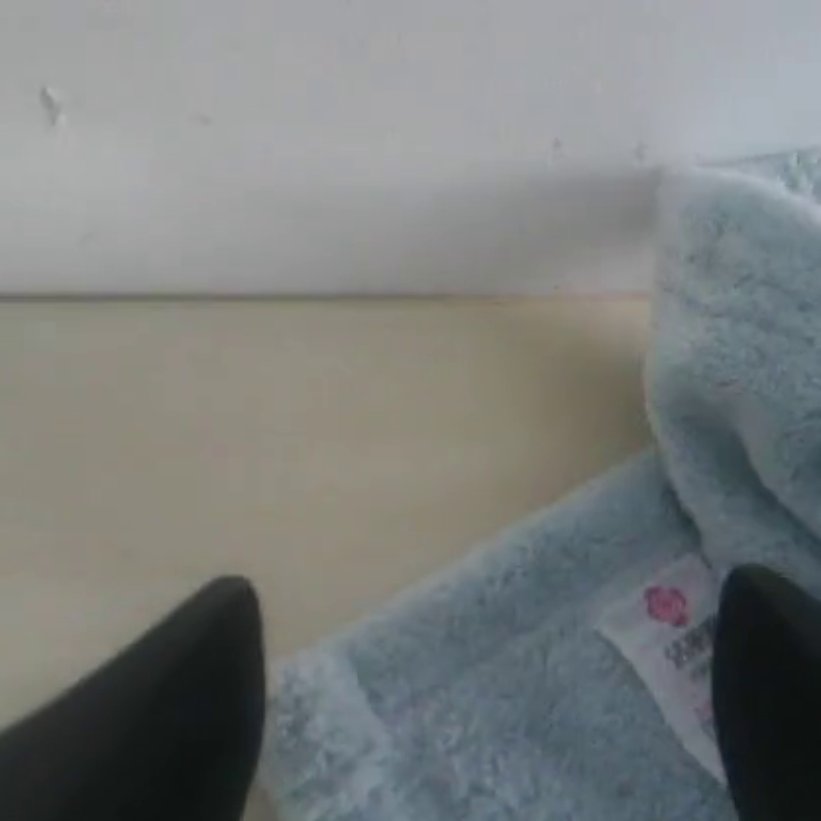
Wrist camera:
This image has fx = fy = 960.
Question: Would turning the camera left swing it toward or away from the label at <662, 619>?
Answer: Away from.

Question: Hooking the label at <662, 619> and towing it leftward across the picture would take it which way, toward the centre or away from the centre?
Answer: Toward the centre.

